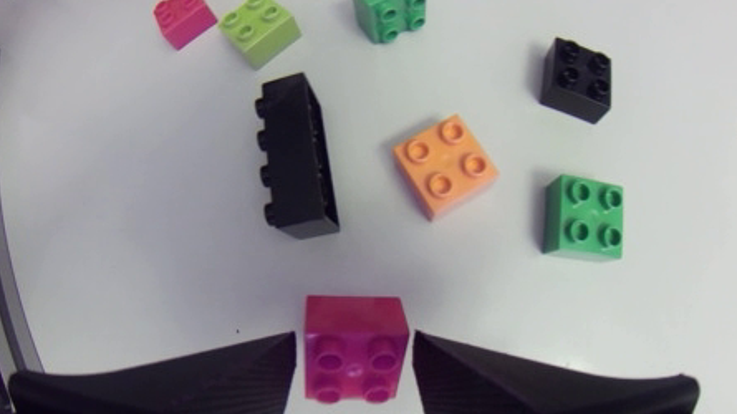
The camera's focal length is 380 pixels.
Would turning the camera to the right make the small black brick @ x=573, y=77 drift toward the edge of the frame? no
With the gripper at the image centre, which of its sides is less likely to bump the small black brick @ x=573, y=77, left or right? left
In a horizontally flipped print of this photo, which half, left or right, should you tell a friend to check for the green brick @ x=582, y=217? left
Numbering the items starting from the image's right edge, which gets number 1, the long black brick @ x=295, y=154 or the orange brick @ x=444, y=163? the orange brick
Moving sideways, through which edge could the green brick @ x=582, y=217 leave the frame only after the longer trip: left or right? left
